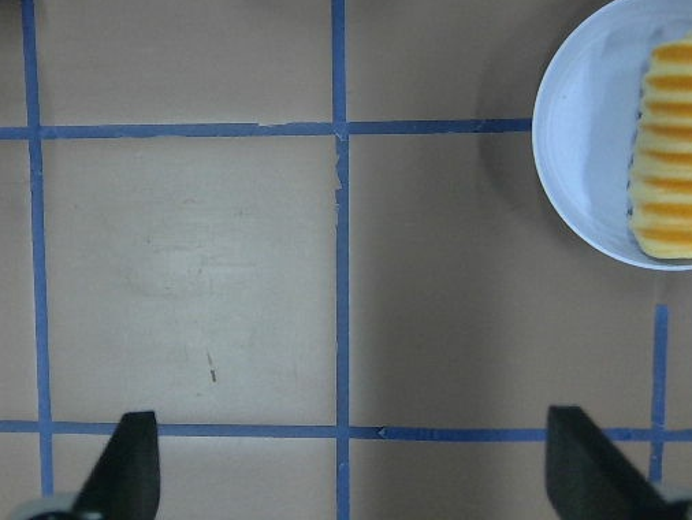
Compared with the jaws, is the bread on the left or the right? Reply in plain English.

Pretty sure it's right.

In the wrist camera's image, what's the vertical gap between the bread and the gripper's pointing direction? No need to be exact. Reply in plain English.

Target offset 6 cm up.

